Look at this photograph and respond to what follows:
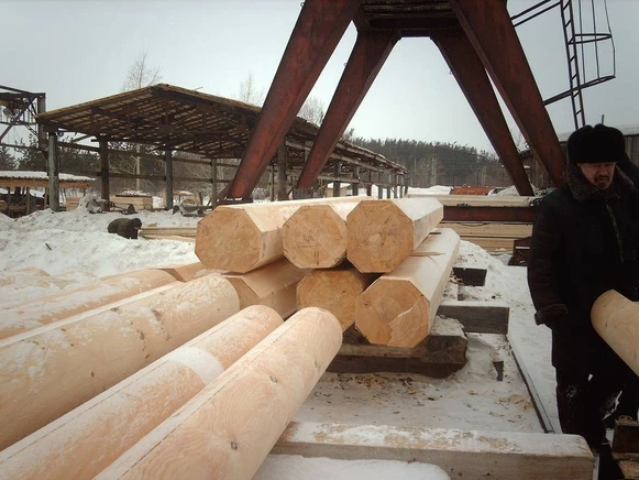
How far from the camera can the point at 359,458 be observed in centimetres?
184

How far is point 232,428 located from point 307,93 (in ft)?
15.6

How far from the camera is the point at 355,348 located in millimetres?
3546

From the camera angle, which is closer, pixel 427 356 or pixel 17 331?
pixel 17 331

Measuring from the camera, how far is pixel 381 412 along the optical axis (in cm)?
321

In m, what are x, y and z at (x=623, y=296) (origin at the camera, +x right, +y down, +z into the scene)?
(1.63, 0.30, 2.32)

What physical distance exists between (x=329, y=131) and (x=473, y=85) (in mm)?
2489

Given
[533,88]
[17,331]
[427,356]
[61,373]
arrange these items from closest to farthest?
1. [61,373]
2. [17,331]
3. [427,356]
4. [533,88]

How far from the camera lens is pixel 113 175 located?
1436cm

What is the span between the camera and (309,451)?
1.89m

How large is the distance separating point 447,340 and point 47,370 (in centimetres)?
274

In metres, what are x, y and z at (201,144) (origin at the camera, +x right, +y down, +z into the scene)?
(-4.66, -3.77, 17.15)

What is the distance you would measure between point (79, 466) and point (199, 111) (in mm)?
12638

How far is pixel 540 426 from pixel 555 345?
704mm

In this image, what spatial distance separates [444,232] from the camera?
5.92 m

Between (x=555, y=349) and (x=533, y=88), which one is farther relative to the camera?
(x=533, y=88)

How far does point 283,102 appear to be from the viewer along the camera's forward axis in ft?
17.9

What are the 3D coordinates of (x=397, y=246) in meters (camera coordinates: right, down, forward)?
(0.48, 0.04, 2.68)

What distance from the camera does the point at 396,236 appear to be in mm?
2671

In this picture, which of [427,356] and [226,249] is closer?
[226,249]

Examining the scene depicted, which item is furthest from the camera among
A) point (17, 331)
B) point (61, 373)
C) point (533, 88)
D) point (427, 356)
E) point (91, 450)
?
point (533, 88)

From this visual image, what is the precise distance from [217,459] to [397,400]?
7.75 feet

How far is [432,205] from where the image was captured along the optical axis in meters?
4.49
